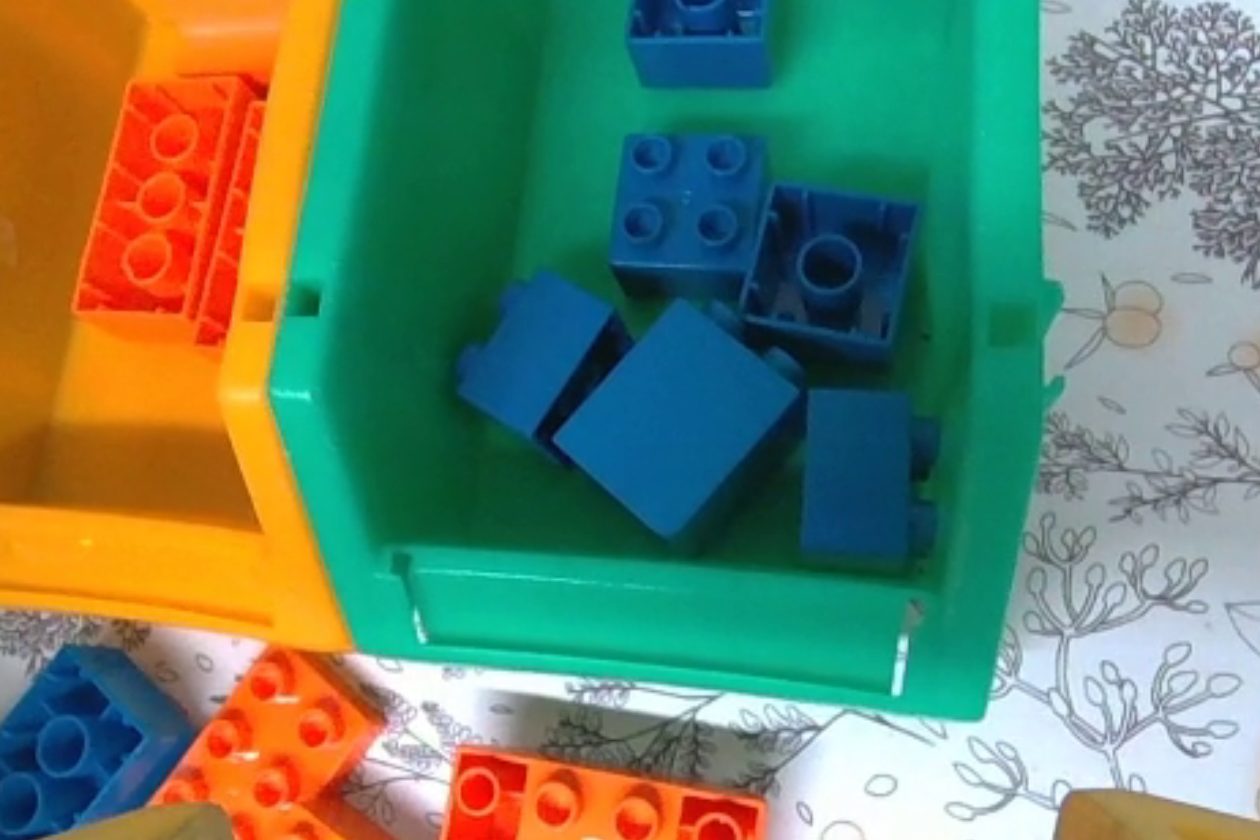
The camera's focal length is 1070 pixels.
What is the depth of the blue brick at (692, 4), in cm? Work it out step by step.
True size ≈ 3.1 cm
Edge pixels: (634, 4), (770, 4)
Size in pixels = 770 - 634 = 136 px
Distance from the camera = focal length * true size / size in pixels = 1070 * 3.1 / 136 = 24.4 cm
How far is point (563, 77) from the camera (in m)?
0.264
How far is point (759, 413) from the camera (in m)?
0.203
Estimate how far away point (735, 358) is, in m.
0.206
